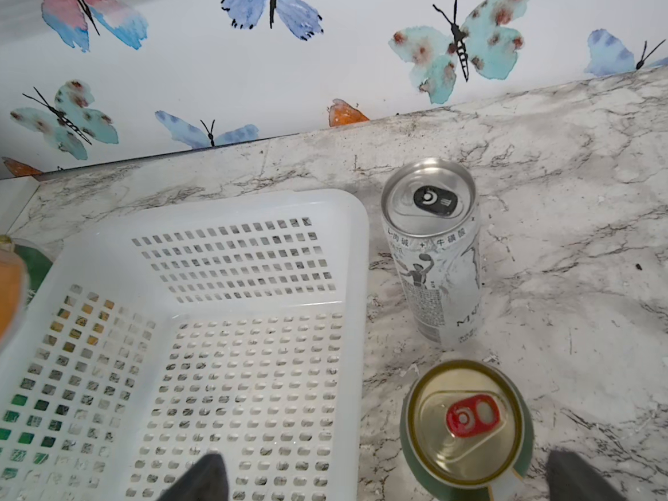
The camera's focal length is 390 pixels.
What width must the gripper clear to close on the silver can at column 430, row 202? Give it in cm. 4.8 cm
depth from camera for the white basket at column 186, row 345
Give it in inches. 14.4 in
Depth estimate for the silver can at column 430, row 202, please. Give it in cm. 21.2 cm
